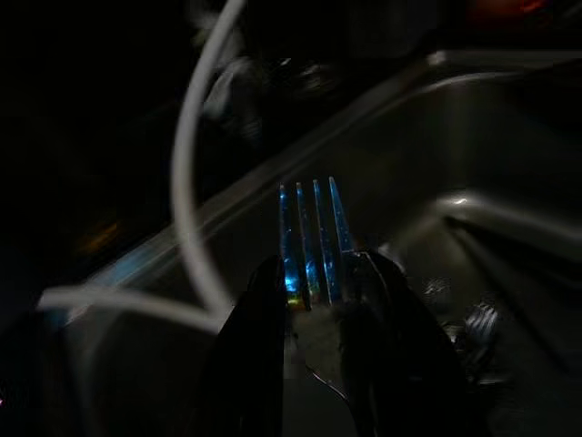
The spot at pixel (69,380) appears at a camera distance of 9.6 inches.
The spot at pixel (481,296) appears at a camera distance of 16.6 inches.
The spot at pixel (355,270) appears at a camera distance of 3.8 inches.
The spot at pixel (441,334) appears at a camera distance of 2.9 inches.
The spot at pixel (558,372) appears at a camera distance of 13.7 inches.
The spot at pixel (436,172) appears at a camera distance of 19.4 inches.
